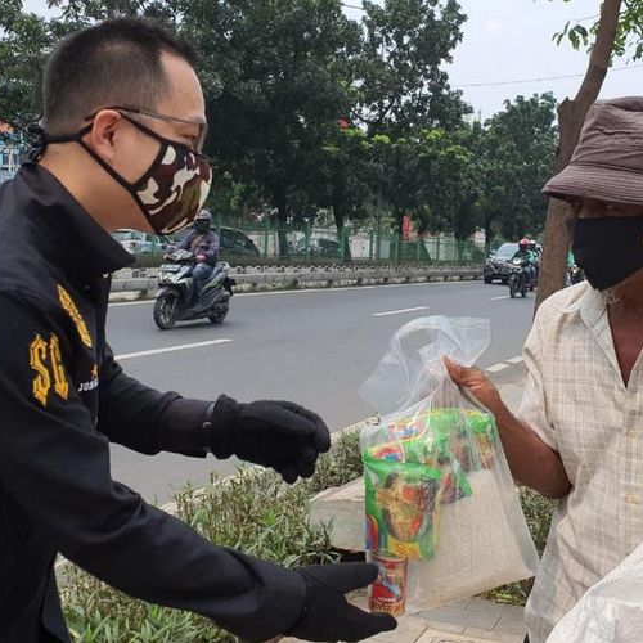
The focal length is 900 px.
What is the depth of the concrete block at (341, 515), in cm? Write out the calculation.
Edge pixels: (358, 477), (357, 552)
Physical size ≈ 33.2 cm
Size in pixels = √((358 - 357)² + (552 - 477)²) = 75 px
Depth = focal length × physical size / size in pixels = 900 × 33.2 / 75 = 398.4 cm
